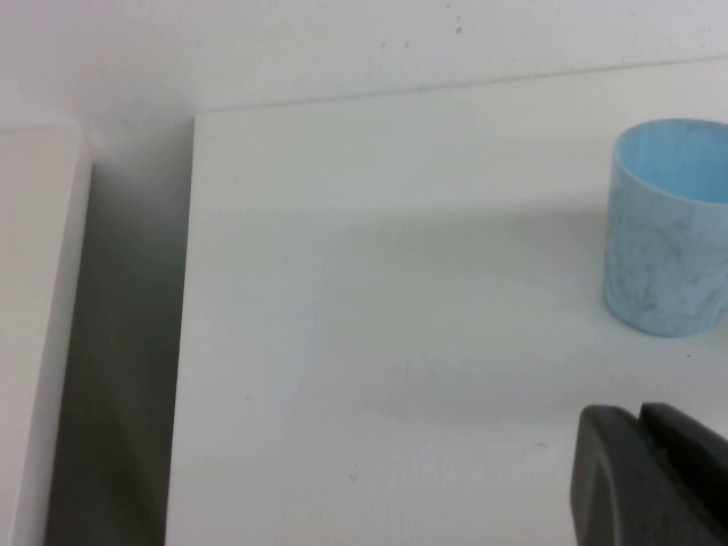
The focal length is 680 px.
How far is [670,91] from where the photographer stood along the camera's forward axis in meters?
0.572

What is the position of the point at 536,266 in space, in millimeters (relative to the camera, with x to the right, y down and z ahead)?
(103, -9, 402)

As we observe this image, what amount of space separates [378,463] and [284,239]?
7.04 inches

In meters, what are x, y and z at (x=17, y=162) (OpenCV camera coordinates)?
(-0.258, -0.091, 0.523)

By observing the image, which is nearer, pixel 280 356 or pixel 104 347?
pixel 280 356

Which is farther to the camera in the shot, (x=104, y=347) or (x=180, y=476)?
(x=104, y=347)

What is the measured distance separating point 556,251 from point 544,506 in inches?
6.92

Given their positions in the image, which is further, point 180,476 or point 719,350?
point 719,350

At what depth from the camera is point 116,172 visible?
0.600 metres

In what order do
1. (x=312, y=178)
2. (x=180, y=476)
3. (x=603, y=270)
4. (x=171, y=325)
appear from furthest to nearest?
(x=171, y=325) > (x=312, y=178) > (x=603, y=270) > (x=180, y=476)

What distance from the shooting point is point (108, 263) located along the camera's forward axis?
2.154ft

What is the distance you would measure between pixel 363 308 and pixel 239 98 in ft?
0.911

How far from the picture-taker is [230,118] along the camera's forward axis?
565 millimetres

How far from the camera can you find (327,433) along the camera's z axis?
0.315 metres

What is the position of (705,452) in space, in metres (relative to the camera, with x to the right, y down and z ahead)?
(0.046, 0.023, 0.092)

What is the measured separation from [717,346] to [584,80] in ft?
1.067

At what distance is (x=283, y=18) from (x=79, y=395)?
46.5 centimetres

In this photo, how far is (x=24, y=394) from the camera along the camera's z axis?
34.2cm

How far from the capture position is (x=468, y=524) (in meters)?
0.277

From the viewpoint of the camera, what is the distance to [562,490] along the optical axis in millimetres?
287

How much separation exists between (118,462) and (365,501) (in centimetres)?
61.7

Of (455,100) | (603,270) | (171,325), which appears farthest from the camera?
(171,325)

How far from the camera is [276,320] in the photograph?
37.5 centimetres
